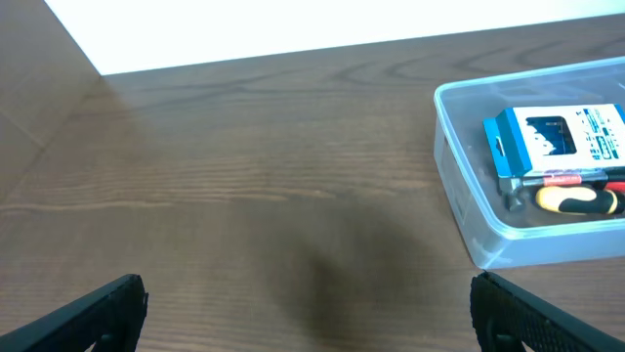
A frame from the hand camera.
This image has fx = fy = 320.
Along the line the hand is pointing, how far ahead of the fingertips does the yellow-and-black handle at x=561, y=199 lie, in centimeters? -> 20.3 centimeters
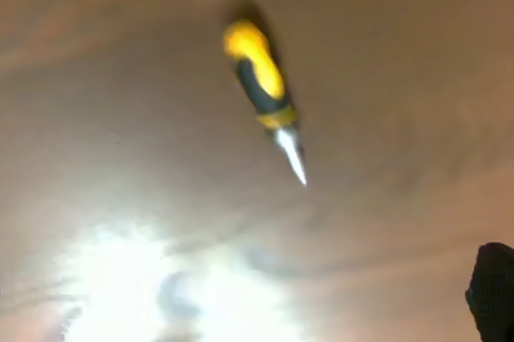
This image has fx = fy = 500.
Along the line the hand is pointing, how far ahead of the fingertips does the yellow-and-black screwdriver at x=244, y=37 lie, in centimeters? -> 23.7 centimeters
